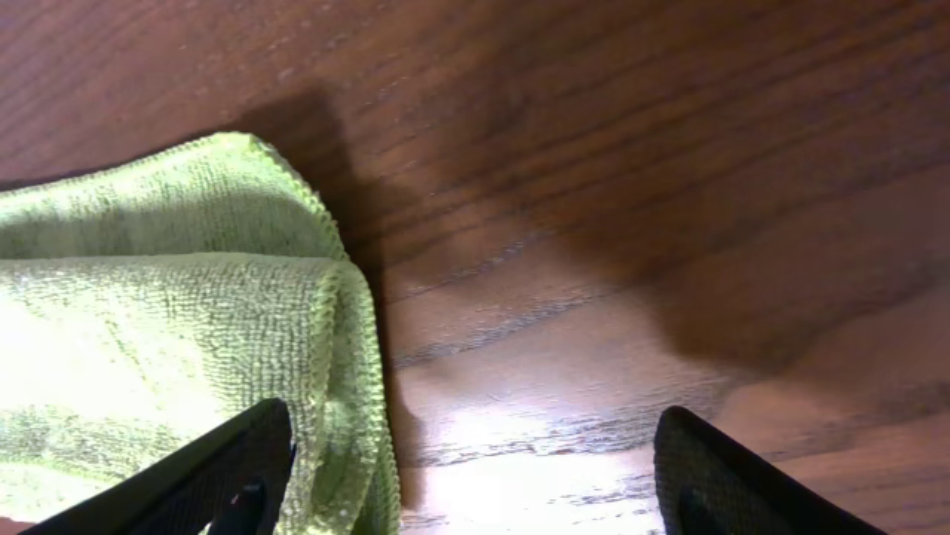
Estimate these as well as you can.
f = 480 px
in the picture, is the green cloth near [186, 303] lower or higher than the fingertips higher
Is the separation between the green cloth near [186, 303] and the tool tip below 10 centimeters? yes
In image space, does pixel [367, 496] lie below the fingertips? yes
